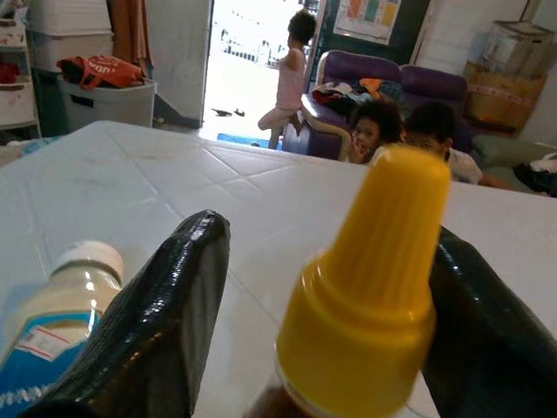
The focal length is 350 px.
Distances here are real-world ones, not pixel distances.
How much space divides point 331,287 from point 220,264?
2.6 centimetres

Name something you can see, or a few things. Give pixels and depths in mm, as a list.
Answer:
- upright yellow-capped bottle (365,288): 63 mm

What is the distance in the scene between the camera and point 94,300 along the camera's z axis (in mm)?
176

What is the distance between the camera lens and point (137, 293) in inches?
2.52

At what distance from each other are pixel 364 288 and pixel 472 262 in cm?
2.1

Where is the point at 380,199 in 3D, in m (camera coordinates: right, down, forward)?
(0.019, -0.001, 0.064)

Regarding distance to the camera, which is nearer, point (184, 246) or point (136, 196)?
point (184, 246)

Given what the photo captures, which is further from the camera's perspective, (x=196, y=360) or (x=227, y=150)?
(x=227, y=150)

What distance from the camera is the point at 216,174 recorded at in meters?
0.440

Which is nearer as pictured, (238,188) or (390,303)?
(390,303)

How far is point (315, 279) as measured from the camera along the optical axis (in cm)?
6.9

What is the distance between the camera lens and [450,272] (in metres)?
0.065

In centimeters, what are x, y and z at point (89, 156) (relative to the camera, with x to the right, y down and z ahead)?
(-22.4, -5.7, 41.8)

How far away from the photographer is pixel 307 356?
0.070m

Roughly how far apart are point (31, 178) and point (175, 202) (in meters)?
0.140

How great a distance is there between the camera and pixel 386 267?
0.206 feet

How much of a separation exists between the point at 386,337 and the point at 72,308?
0.524ft

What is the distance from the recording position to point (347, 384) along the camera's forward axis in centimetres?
6.8
